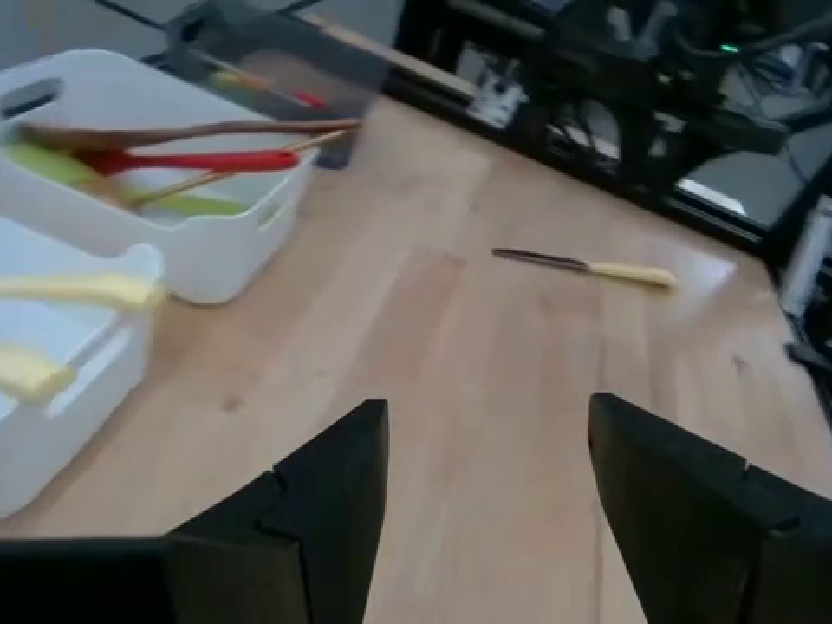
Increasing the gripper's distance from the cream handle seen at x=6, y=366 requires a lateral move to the right.
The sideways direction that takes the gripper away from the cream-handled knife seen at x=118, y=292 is right.
